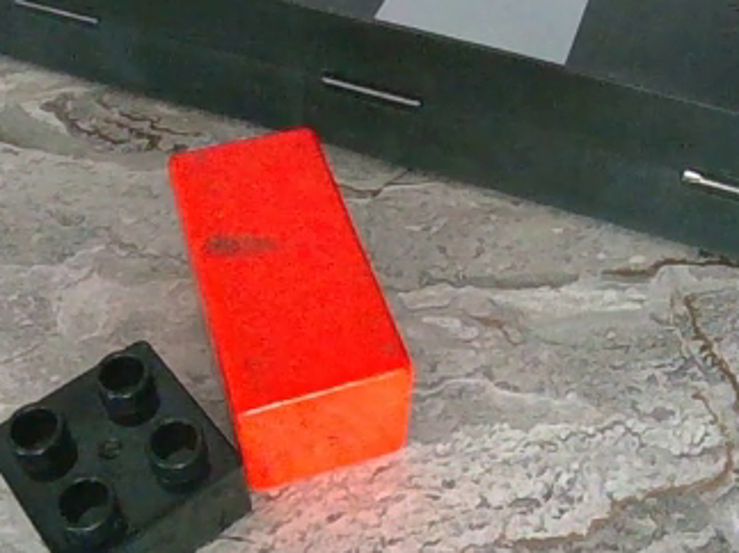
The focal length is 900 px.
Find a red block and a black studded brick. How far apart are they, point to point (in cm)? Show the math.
Red block: at (284, 298), depth ≈ 15.2 cm
Black studded brick: at (122, 471), depth ≈ 14.5 cm
Gap in the image plane ≈ 3.8 cm
Depth gap = 15.2 − 14.5 = 0.7 cm
Straight-line distance = √(gap in the image plane² + depth gap²) = √(3.8² + 0.7²) = 3.9 cm
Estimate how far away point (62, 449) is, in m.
0.143
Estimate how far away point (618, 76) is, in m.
0.173
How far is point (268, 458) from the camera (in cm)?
15.1
